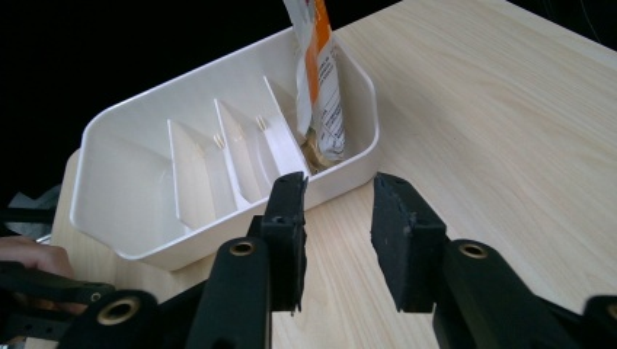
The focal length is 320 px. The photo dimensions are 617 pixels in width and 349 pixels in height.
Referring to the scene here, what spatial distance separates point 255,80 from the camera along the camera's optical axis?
0.316 m

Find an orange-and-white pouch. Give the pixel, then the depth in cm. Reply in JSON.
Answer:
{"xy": [320, 87], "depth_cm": 24.2}

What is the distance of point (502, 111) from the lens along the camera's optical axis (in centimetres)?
29.1

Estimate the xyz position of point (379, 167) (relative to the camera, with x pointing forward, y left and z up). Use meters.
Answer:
(0.291, -0.065, 0.006)

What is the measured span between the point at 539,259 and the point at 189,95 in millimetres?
316

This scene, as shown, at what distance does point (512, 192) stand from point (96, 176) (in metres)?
0.337

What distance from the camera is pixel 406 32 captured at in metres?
0.402

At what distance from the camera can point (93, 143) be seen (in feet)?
0.917

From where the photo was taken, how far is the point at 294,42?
30.1 cm

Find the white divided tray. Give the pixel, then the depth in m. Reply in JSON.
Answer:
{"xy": [146, 189], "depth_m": 0.321}

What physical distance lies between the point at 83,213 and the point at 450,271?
25.4 centimetres

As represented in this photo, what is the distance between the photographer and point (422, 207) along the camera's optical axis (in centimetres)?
8.1

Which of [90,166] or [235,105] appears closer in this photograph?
[90,166]

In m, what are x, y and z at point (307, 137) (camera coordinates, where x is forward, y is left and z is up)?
(0.261, 0.000, 0.030)

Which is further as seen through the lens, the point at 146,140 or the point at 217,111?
the point at 146,140

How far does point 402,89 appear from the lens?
0.343 meters

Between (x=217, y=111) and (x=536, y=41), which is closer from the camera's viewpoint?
(x=217, y=111)

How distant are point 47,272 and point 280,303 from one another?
0.645ft

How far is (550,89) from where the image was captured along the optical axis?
0.957ft
